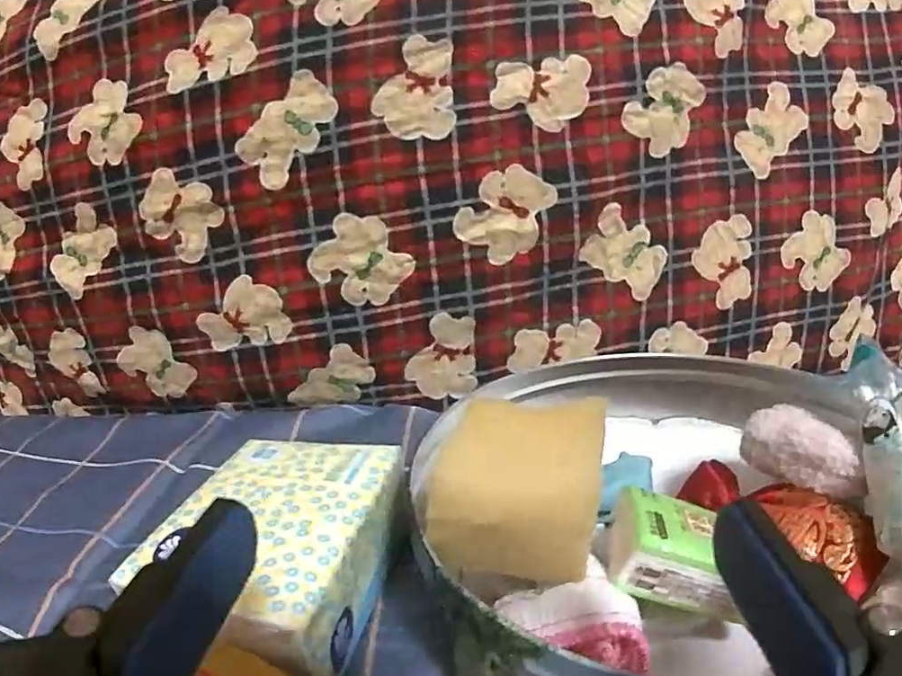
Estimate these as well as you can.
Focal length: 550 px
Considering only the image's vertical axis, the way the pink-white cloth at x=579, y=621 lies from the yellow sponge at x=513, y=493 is down.
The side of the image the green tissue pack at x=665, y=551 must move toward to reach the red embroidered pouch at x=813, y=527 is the right.
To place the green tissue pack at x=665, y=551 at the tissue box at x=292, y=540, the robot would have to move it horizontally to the left in the image.
